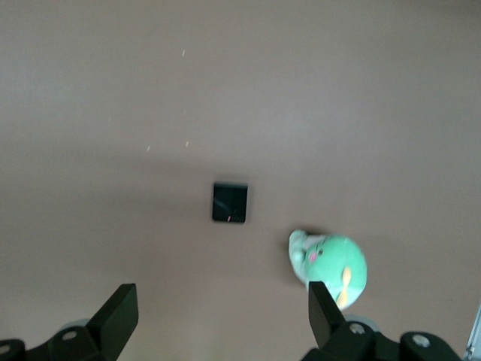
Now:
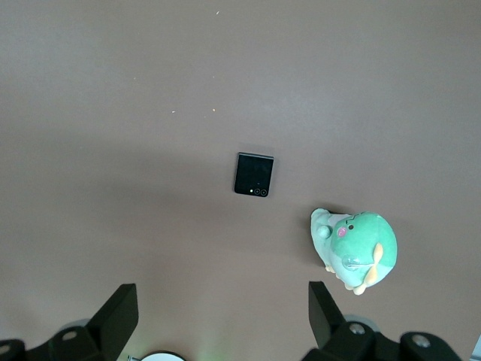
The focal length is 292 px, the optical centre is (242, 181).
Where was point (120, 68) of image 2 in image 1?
[95, 110]
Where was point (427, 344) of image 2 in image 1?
on the gripper
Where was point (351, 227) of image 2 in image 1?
[320, 252]
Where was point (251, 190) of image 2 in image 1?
[229, 218]
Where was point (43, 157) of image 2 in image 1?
[27, 199]
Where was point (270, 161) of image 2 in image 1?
[245, 189]
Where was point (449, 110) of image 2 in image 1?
[413, 127]
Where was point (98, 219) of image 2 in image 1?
[84, 255]
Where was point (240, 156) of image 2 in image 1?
[215, 186]
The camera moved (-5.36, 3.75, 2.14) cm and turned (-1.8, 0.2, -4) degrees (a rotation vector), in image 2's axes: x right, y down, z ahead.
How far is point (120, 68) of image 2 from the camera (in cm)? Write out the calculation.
In image 1: (95, 110)
Lens distortion: small
Corrected for the turn = (95, 110) rotated by (1.8, -0.2, 4) degrees = (98, 90)
Parallax in x = 98 - 120 = -22 px
Pixels from centre = 98 - 242 = -144 px
Depth = (focal length × move right - pixels from centre × move ahead) / parallax = (292 × (-5.36) - (-144) × 2.14) / (-22) = (-1565.12 - (-308.16)) / (-22) = -1256.96 / (-22) = 57.1 cm
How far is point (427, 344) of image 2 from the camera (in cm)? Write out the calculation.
In image 1: it moves with the camera, so can't triangulate
Depth by eye ≈ 9.2 cm
